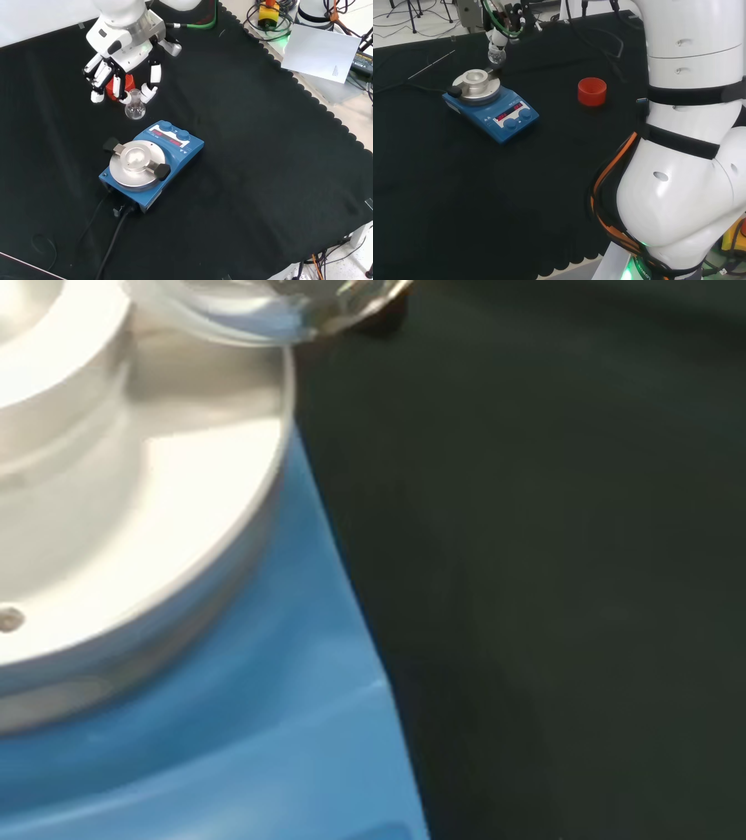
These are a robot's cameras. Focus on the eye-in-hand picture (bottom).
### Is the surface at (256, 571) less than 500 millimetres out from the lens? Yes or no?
Yes.

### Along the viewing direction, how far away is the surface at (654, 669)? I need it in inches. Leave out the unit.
14.5

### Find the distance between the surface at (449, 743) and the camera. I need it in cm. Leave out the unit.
34.7

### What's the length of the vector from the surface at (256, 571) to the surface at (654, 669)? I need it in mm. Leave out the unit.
126

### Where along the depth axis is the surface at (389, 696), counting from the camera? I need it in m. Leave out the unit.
0.281

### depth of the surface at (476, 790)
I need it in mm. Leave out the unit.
341

